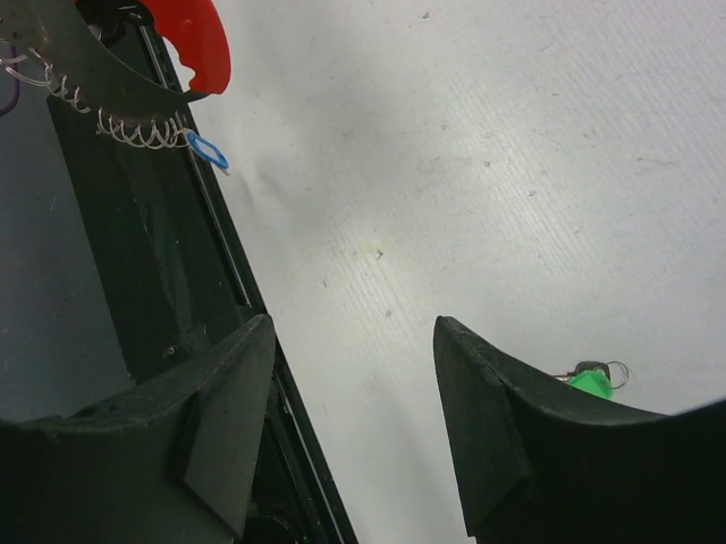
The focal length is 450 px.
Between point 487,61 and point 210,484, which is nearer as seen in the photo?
point 210,484

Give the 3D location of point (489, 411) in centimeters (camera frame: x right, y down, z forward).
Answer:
(2.5, 2.8, 8.7)

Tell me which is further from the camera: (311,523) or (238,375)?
(311,523)

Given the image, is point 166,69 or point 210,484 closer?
point 210,484

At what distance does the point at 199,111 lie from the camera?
0.416 meters

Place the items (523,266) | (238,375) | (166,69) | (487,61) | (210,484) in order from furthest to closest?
(166,69) > (487,61) > (523,266) > (238,375) > (210,484)

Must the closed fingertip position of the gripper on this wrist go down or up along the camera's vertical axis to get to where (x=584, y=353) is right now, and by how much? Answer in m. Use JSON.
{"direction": "down", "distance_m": 0.034}

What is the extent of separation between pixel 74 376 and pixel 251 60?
1.146ft

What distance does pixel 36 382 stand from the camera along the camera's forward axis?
45.4 centimetres

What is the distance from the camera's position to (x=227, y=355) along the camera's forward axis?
0.106 metres

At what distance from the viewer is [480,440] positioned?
94 millimetres

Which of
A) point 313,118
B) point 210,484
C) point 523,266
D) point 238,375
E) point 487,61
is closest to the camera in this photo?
point 210,484

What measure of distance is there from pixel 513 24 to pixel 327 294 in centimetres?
24.3

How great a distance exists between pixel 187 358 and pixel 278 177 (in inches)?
6.97

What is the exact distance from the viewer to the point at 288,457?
347 mm

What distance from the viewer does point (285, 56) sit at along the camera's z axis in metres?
0.389

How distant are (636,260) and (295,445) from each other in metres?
0.278

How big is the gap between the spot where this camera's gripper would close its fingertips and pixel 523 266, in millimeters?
193

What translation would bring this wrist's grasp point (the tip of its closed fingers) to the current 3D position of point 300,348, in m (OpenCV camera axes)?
(-0.045, 0.043, 0.206)

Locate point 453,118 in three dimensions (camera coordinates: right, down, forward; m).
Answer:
(0.069, -0.113, 0.331)

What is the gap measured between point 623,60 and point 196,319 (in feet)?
1.250

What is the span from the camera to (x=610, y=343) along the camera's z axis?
11.06 inches

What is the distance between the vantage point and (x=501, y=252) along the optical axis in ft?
1.016

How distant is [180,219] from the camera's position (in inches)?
16.11

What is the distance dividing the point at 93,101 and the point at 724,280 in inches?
14.72

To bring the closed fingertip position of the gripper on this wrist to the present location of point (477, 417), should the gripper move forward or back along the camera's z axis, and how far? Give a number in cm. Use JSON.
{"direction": "back", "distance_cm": 5.3}

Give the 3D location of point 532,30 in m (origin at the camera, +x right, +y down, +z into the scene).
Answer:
(0.124, -0.173, 0.318)
